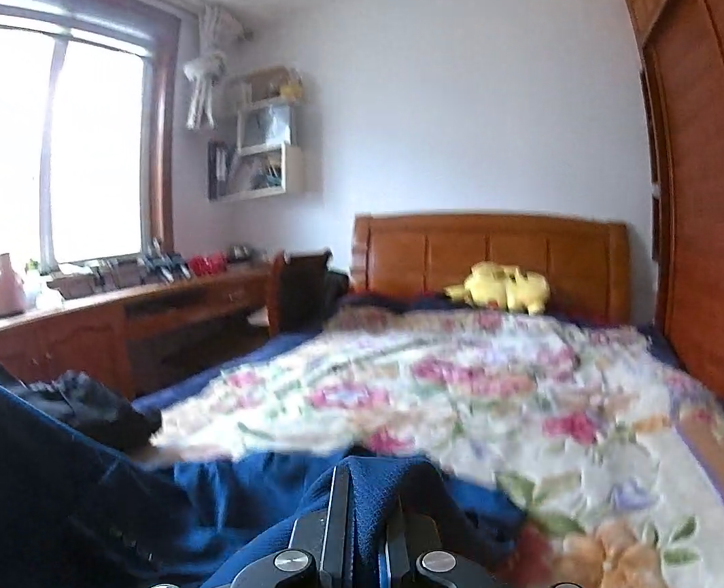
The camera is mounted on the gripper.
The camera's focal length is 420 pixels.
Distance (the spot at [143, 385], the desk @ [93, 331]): 44 cm
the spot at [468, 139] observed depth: 208 cm
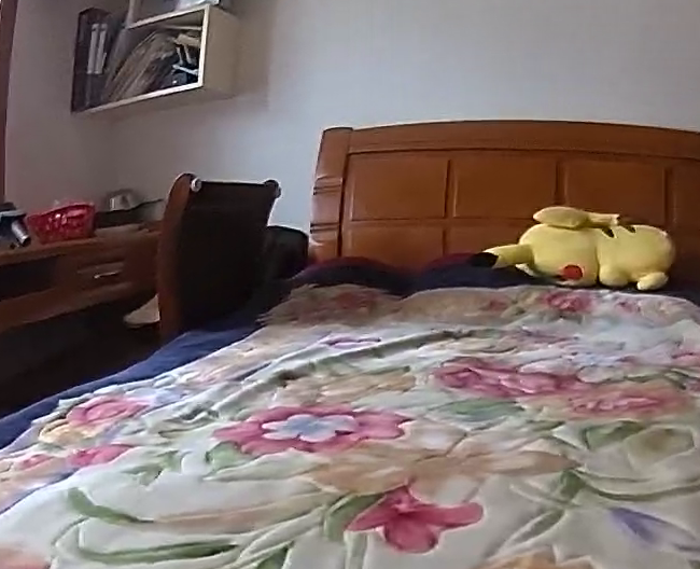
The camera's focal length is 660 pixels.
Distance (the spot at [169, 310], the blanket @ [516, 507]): 102 cm
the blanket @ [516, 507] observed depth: 48 cm
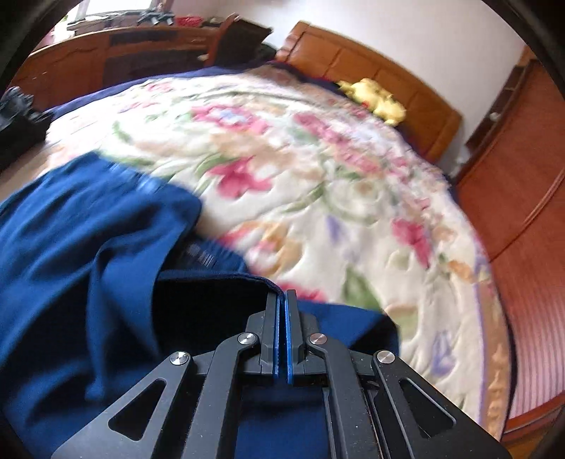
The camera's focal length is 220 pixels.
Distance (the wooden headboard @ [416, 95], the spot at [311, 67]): 78 cm
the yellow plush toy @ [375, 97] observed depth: 93 cm
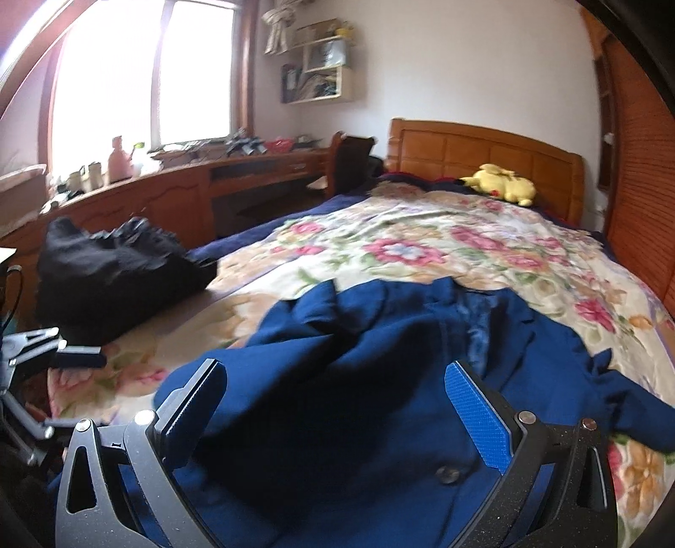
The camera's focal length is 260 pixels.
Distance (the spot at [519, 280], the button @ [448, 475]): 51 cm
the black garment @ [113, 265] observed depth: 30 cm
